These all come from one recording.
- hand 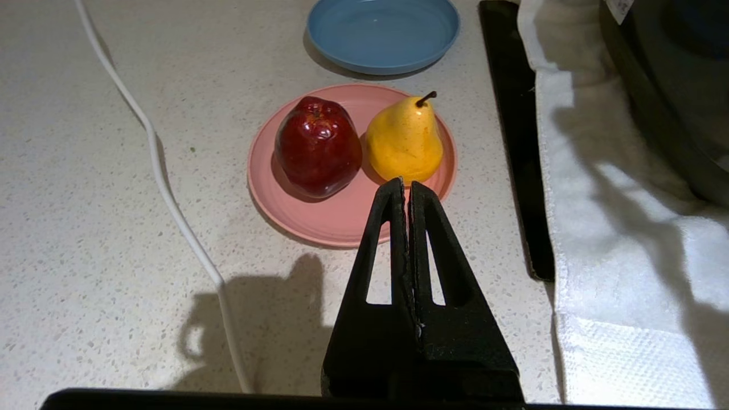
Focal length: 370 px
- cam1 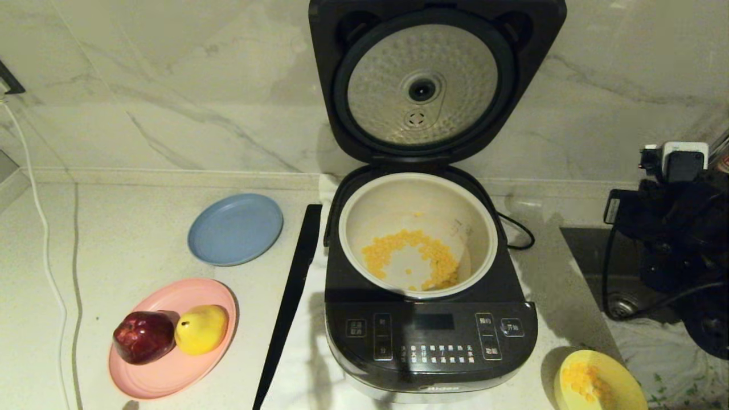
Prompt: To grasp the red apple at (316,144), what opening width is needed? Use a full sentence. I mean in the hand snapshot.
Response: Measured across, the red apple at (316,144) comes to 0.074 m.

